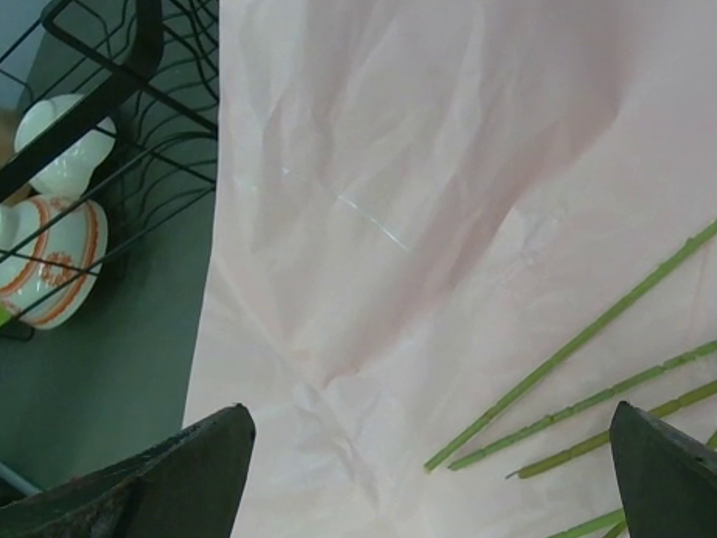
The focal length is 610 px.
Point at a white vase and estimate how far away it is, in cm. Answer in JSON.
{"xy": [39, 283], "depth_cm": 45.2}
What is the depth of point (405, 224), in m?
0.328
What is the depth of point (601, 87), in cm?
33.0
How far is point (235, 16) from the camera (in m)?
0.265
